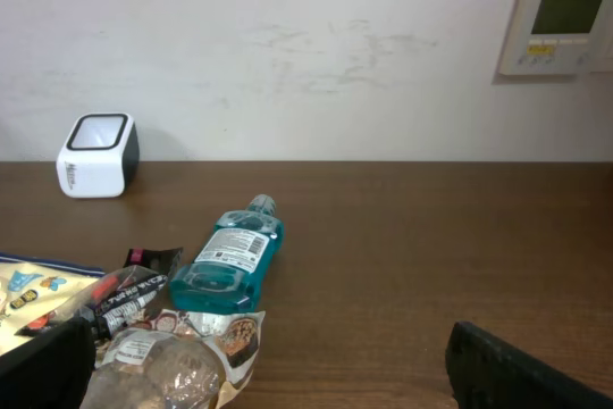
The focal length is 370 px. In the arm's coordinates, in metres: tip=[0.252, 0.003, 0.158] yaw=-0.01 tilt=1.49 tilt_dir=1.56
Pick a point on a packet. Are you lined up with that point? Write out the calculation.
Packet: at (177, 361)
Going straight down, the gripper lands: below the picture
Offset right in the picture ~ -0.063 m
Offset up in the picture ~ 0.097 m
Picture right, in the arm's axes = (cos(yaw), sin(yaw)) = (cos(-0.01), sin(-0.01)) = (1.000, -0.010)
Picture up, in the arm's axes = (-sin(yaw), cos(yaw)) = (0.010, 1.000)
Move = offset right * picture right + offset up * picture up = -0.063 * (1.000, -0.010) + 0.097 * (0.010, 1.000) = (-0.062, 0.098) m
New position = tip + move = (0.252, 0.003) + (-0.062, 0.098) = (0.190, 0.101) m
Distance to move = sqrt((-0.062)**2 + 0.098**2) = 0.116 m
Lined up (within 0.02 m)? 0.116 >= 0.02, so no
